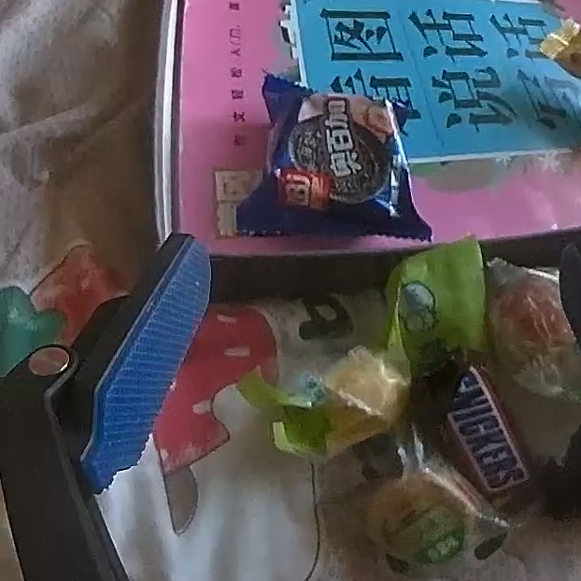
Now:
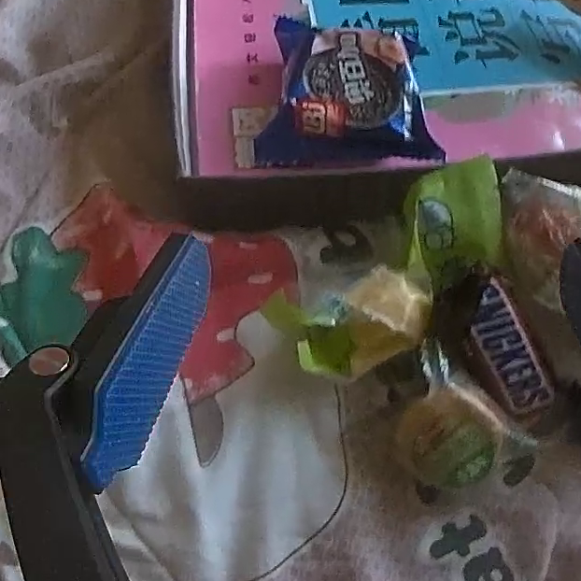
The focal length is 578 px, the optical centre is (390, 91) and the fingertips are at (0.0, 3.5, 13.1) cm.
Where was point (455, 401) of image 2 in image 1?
[428, 484]
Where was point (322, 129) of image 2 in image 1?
[306, 201]
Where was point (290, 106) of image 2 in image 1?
[275, 177]
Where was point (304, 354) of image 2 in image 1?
[280, 434]
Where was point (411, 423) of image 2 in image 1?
[383, 504]
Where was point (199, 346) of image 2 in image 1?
[176, 412]
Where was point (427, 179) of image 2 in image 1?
[411, 261]
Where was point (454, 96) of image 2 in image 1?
[444, 163]
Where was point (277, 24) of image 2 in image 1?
[266, 83]
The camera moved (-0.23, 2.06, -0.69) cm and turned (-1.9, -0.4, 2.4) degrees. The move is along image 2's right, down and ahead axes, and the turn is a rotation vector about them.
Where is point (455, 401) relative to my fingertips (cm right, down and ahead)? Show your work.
Same point in image 1: (428, 484)
Lens distortion: too large to triangulate
Depth ≈ 15.9 cm
Right of the camera ≈ 2.0 cm
Down from the camera ≈ 9.5 cm
Offset = (right, down, depth) − fingertips = (2.0, 9.5, 15.9) − (0.0, 3.5, 13.1) = (2.0, 6.0, 2.8) cm
Is that point where the fingertips would close? no
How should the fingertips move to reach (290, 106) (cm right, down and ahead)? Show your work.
Same point in image 1: (275, 177)
Lens distortion: small
With the camera's turn undone = (275, 177) rotated by (1.9, 0.4, -2.4) degrees = (283, 162)
Shift in y = 162 − 106 = 56 px
Pixels from centre = 162 − 91 = 71 px
Depth = (focal length × move down − pixels from centre × move ahead) ÷ shift = (578 × 2.06 − 71 × (-0.69)) ÷ 56 = (1190.68 − (-48.99)) ÷ 56 = 1239.67 ÷ 56 = 22.1 cm
Right of the camera = (x − centre x) × depth ÷ focal length = (290 − 390) × 22.1 ÷ 578 = -3.8 cm
Down from the camera = (y − centre y) × depth ÷ focal length = (106 − 91) × 22.1 ÷ 578 = 0.6 cm
Offset = (right, down, depth) − fingertips = (-3.8, 0.6, 22.1) − (0.0, 3.5, 13.1) = (-3.8, -2.9, 9.0) cm
Is that point where the fingertips would close? no
